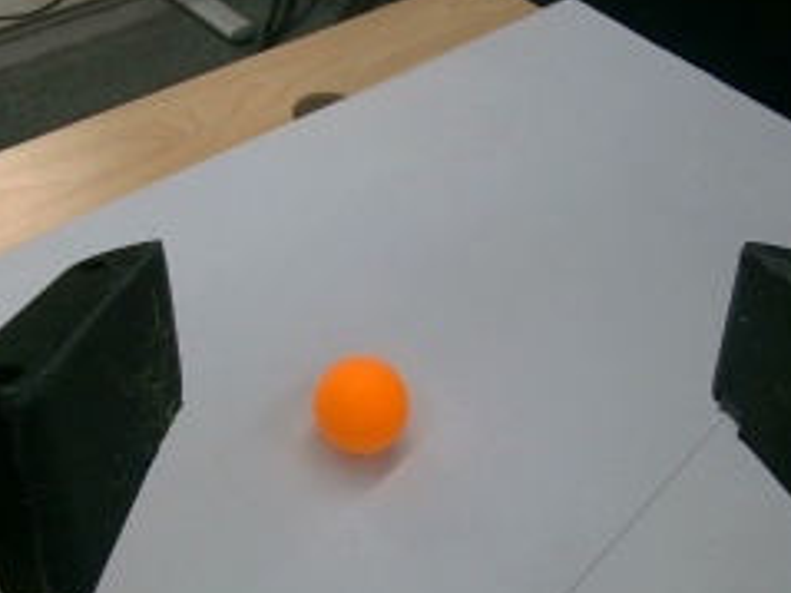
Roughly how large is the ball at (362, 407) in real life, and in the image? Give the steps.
Physical size ≈ 4.0 cm
Endpoints: (362, 356), (362, 455)
Size in pixels = 455 − 356 = 99 px
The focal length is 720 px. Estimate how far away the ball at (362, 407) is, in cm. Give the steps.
Distance from the camera = focal length × physical size ÷ size in pixels = 720 × 4.0 ÷ 99 = 29.1 cm
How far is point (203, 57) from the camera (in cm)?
169.5
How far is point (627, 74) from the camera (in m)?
0.535
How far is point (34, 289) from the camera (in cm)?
34.4
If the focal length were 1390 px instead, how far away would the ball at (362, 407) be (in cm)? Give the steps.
Distance from the camera = focal length × physical size ÷ size in pixels = 1390 × 4.0 ÷ 99 = 56.2 cm
